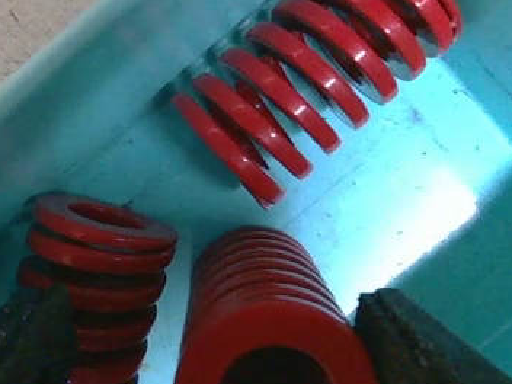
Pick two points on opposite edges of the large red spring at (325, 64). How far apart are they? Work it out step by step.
Physical size ≈ 2.5 cm
Endpoints: (275, 7), (367, 110)
Size in pixels = √((367 − 275)² + (110 − 7)²) = 138 px
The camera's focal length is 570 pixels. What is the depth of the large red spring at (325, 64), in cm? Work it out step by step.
Depth = focal length × physical size / size in pixels = 570 × 2.5 / 138 = 10.3 cm
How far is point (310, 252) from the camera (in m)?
0.13
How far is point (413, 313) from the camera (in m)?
0.08
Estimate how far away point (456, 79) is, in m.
0.13
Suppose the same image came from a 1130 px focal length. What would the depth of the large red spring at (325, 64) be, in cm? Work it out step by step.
Depth = focal length × physical size / size in pixels = 1130 × 2.5 / 138 = 20.5 cm
